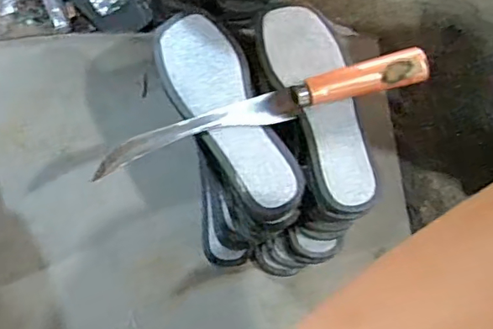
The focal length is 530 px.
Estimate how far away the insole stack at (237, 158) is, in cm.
61.3
